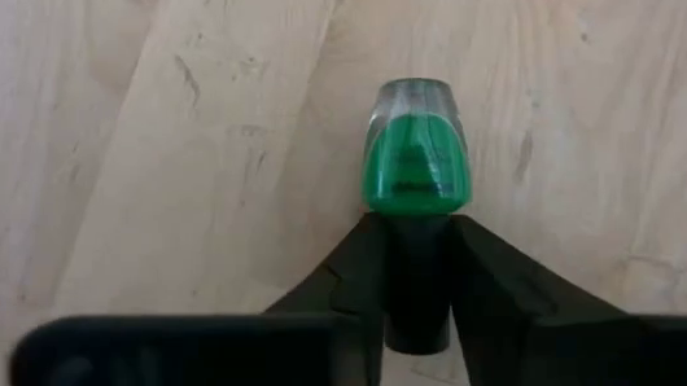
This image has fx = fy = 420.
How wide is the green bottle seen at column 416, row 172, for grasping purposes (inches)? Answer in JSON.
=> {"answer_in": 0.9}
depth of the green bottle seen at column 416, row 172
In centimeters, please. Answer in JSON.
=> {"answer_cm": 8.8}
